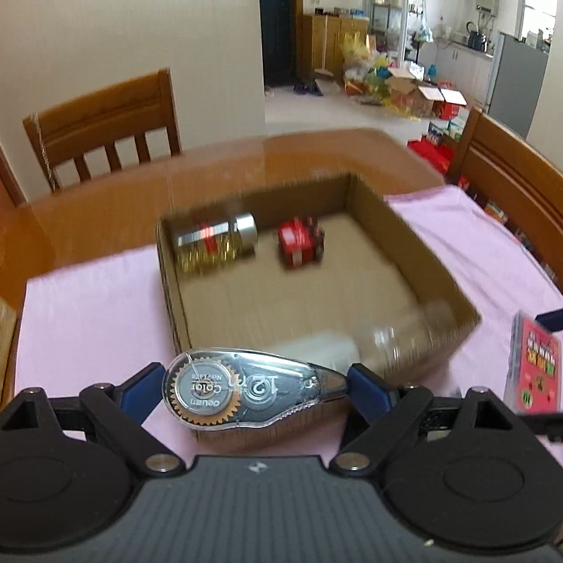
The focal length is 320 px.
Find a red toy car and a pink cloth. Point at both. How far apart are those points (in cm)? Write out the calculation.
Red toy car: at (300, 237), depth: about 34.5 cm
Pink cloth: at (93, 321), depth: about 33.4 cm
Difference across the image: about 25.1 cm
Depth difference = 34.5 - 33.4 = 1.1 cm
Straight-line distance = sqrt(difference across the image^2 + depth difference^2) = sqrt(25.1^2 + 1.1^2) = 25.1 cm
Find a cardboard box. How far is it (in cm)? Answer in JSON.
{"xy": [375, 272], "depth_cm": 34.5}
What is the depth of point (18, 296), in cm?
36.5
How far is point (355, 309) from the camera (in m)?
0.317
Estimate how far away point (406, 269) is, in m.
0.324
